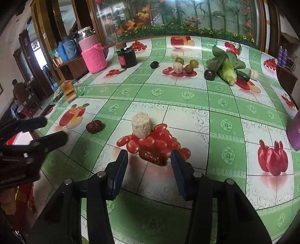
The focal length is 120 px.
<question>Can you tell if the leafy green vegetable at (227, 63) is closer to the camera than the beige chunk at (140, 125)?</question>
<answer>Nope.</answer>
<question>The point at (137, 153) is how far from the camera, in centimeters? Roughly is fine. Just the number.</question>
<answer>14</answer>
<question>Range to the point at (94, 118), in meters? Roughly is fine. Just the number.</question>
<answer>0.20</answer>
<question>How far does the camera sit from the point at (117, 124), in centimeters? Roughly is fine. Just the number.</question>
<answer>18</answer>
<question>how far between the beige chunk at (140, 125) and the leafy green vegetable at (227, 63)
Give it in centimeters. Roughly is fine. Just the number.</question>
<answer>24</answer>
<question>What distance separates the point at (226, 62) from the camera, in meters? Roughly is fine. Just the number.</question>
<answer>0.19</answer>
